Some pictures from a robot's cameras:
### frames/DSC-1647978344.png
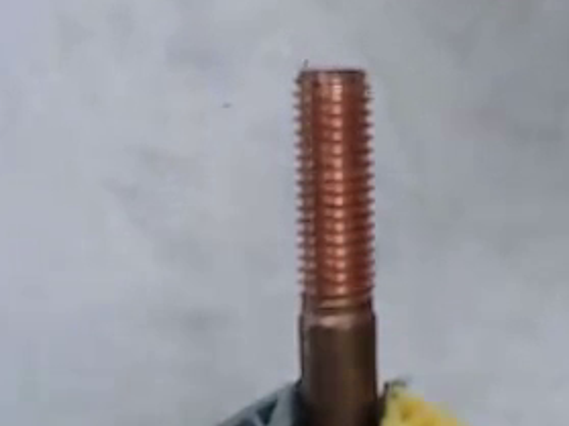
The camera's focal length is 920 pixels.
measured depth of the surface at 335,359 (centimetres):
11.5
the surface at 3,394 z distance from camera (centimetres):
26.3
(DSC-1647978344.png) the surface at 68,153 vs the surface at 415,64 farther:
surface at 68,153
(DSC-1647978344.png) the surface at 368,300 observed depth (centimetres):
11.6
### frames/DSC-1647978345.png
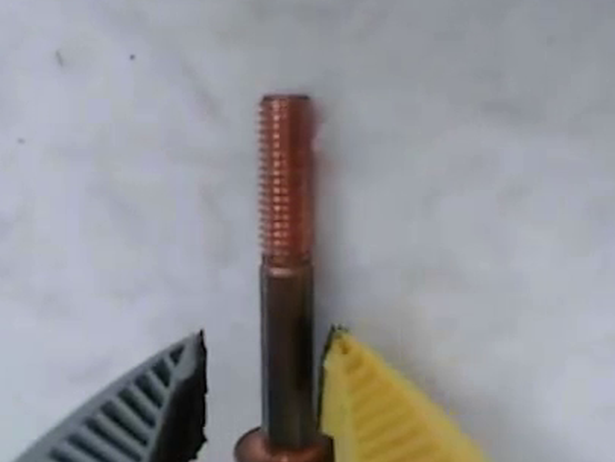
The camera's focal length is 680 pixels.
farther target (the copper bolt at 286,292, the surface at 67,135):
surface at 67,135
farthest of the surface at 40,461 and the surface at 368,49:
surface at 368,49
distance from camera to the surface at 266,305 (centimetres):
12.5
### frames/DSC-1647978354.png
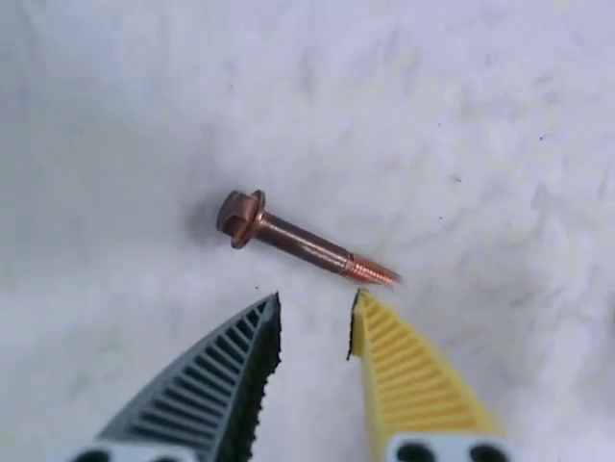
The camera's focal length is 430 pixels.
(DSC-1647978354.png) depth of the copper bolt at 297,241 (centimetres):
15.2
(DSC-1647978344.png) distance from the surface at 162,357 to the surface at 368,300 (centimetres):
13.8
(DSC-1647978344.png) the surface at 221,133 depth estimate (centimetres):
23.2
